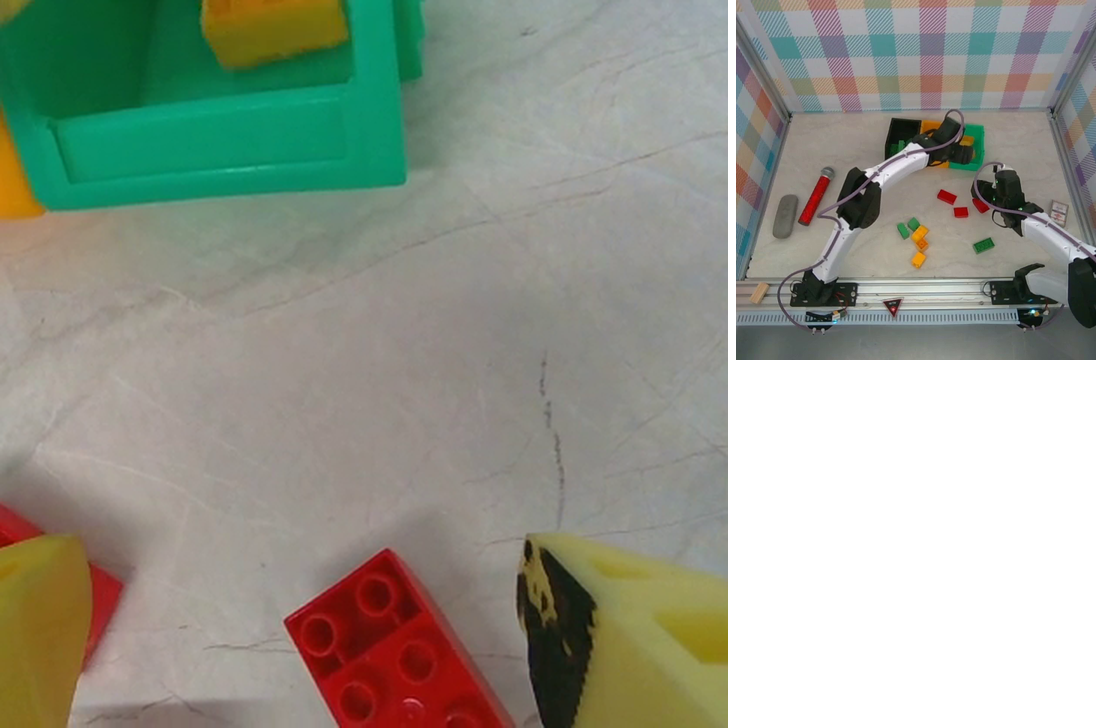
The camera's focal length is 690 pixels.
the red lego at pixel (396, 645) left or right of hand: right
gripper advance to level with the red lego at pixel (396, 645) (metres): 0.037
